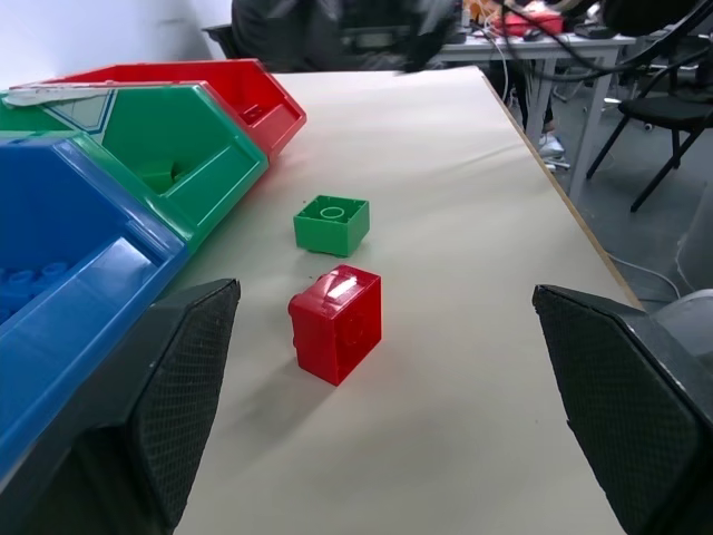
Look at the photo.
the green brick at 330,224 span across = 4 cm.
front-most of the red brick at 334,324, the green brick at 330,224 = The red brick.
